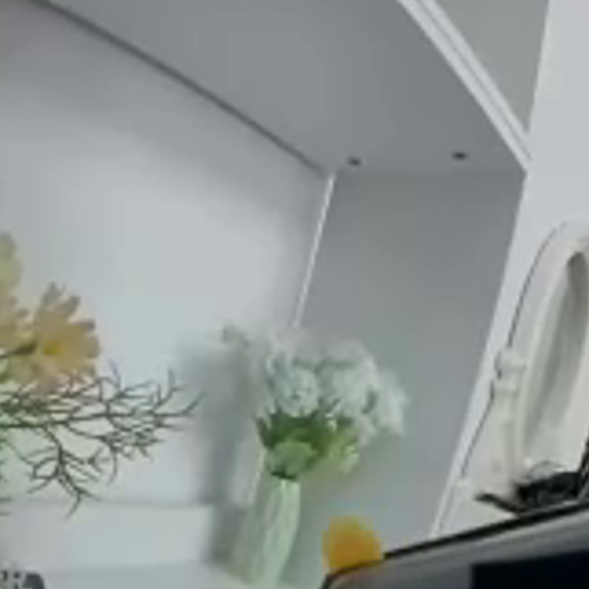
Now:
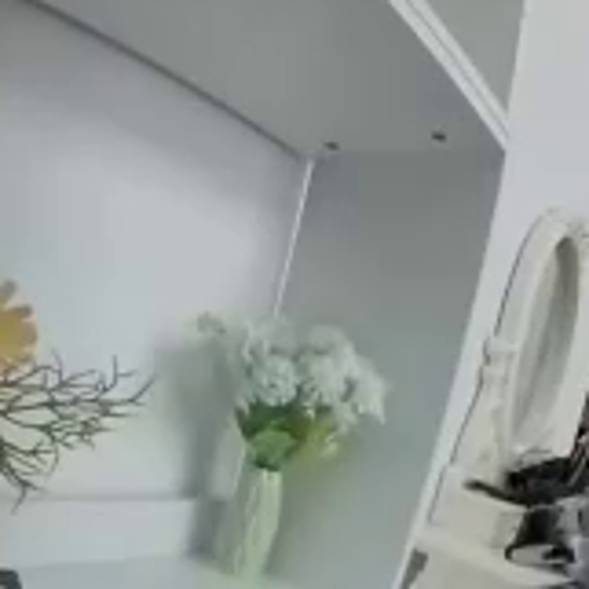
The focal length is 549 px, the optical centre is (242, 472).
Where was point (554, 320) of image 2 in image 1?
[564, 335]
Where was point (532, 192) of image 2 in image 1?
[548, 208]
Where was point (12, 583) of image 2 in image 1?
[38, 586]
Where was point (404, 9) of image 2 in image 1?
[432, 32]
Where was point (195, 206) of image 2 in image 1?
[220, 219]
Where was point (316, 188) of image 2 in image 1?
[337, 203]
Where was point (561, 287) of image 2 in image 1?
[572, 302]
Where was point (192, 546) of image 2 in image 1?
[210, 554]
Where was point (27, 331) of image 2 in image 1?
[90, 344]
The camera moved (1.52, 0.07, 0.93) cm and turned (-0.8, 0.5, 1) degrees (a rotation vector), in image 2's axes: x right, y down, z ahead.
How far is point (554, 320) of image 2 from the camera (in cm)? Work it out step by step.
Match in image 1: (564, 335)
Lens distortion: too large to triangulate
Depth by eye ≈ 147.8 cm
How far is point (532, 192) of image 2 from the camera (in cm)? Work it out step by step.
Match in image 1: (548, 208)
Lens distortion: too large to triangulate
Depth by eye ≈ 112.2 cm
